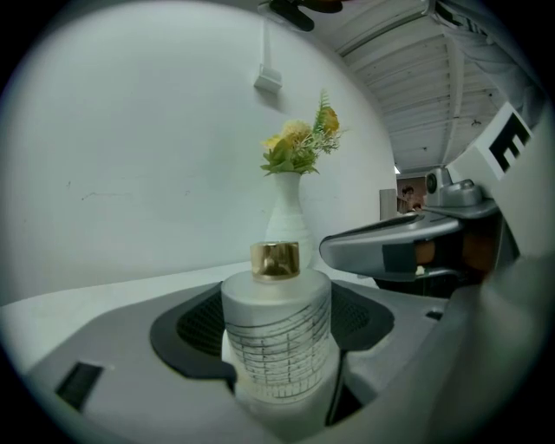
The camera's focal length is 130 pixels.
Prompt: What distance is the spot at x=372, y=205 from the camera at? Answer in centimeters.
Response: 78.0cm

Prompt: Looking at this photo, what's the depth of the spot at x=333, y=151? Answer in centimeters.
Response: 50.4cm

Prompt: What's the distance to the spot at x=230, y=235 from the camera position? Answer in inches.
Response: 11.4in

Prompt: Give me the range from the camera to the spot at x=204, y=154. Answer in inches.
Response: 9.8in

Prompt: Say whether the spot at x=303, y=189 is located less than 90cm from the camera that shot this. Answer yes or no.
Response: yes

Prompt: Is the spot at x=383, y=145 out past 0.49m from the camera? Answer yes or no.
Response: yes

